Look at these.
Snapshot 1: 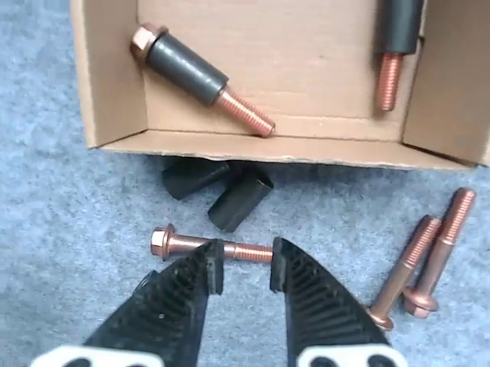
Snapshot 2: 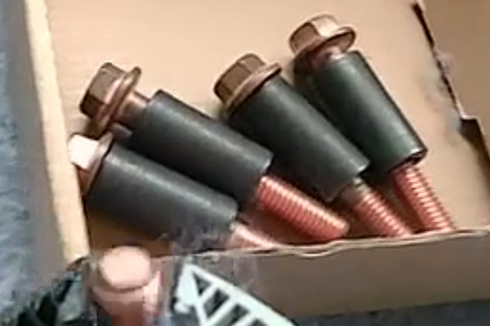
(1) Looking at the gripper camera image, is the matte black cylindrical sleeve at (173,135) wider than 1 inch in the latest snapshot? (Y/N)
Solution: N
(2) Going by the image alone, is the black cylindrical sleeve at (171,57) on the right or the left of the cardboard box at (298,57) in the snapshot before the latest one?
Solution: left
